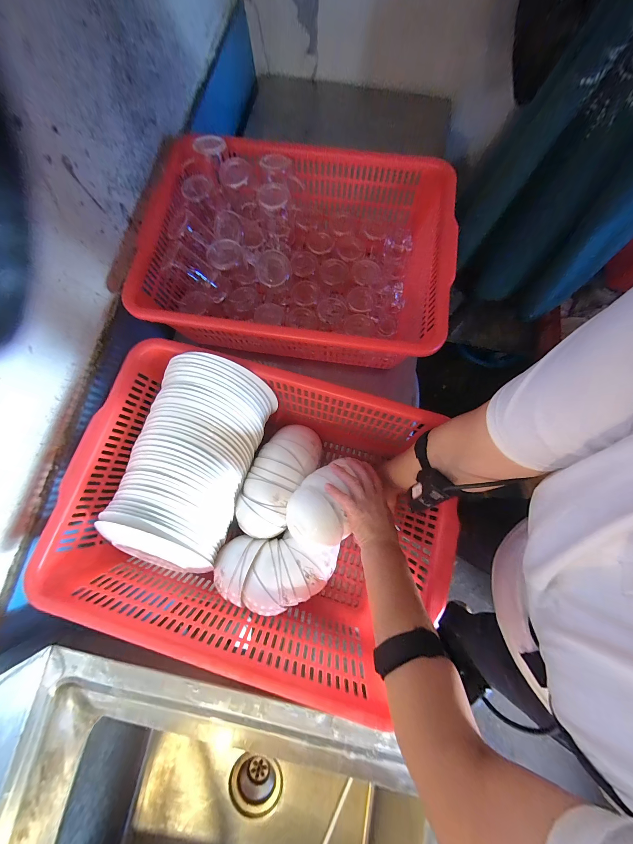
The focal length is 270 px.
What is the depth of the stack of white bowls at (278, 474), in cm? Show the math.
Endpoints: (306, 427), (248, 536)
Real span: about 23.9 cm
Span in the image = sqrt((306 - 248)^2 + (536 - 427)^2) = 123 px
Depth = focal length * real span / span in the image = 270 * 23.9 / 123 = 52.5 cm
